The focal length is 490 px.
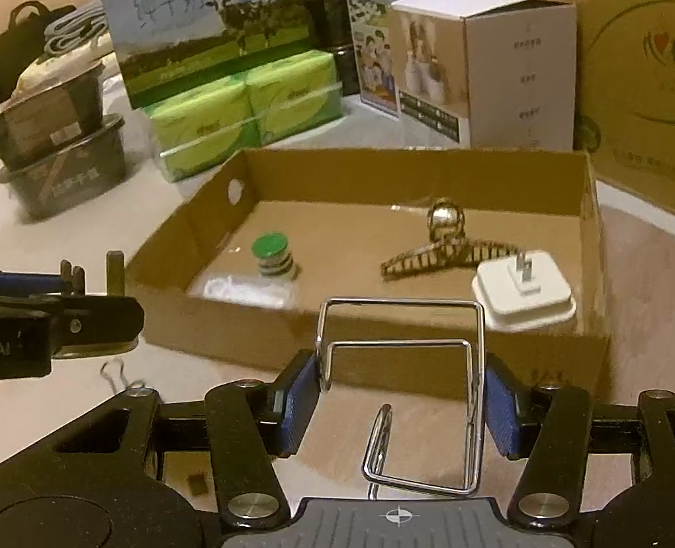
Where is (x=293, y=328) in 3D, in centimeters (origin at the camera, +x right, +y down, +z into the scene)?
(-2.6, 3.2, 29.0)

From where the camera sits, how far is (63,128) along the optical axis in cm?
57.6

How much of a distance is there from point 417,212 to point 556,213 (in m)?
0.128

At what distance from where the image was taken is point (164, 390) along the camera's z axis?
33.8 cm

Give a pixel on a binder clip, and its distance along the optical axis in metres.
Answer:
[117,374], 0.357 metres

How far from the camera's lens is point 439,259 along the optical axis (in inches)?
15.05

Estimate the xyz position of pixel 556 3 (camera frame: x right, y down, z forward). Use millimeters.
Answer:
(187, -237, 356)

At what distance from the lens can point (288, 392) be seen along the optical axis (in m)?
0.105

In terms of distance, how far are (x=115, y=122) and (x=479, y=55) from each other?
0.502 metres

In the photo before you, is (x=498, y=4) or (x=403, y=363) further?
(x=498, y=4)

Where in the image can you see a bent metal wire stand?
(405, 343)

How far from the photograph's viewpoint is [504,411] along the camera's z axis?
98 millimetres

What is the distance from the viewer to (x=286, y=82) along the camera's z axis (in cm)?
61.2

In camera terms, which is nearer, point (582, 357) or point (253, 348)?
point (582, 357)

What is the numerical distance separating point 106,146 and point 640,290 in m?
0.651

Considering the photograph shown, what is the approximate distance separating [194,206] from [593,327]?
334 millimetres

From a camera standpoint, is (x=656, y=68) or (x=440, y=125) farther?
(x=440, y=125)

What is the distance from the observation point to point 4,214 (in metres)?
0.667

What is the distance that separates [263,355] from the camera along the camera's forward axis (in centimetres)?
32.2
